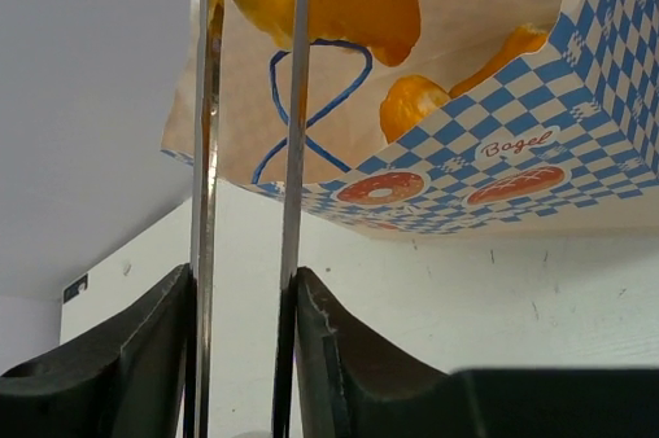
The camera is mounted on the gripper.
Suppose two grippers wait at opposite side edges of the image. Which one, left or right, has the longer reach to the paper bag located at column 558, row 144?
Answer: Left.
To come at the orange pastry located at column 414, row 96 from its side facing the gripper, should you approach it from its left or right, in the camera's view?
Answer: Left.
